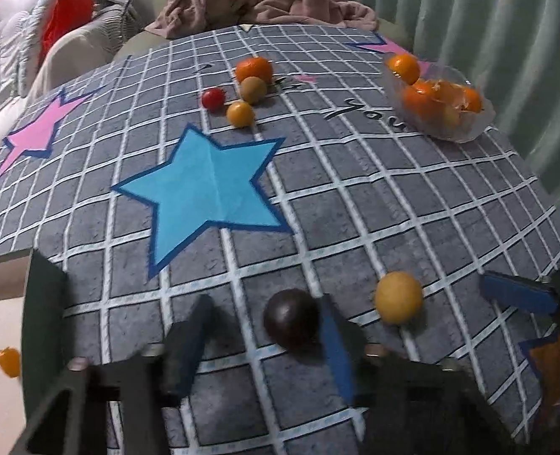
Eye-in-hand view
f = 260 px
The estimated distance from the dark plum at (290, 316) to the box at (43, 282) is 14.5 cm.
In the comparison between point (420, 382) and the box at (43, 282), the closer to the camera is point (420, 382).
Comparing point (128, 162) and the dark plum at (290, 316), the smaller distance from the camera belongs to the dark plum at (290, 316).
When point (236, 86) and point (435, 237) are compared by camera distance, the farther is point (236, 86).
From the lens, point (103, 217) is about 15.2 cm away.
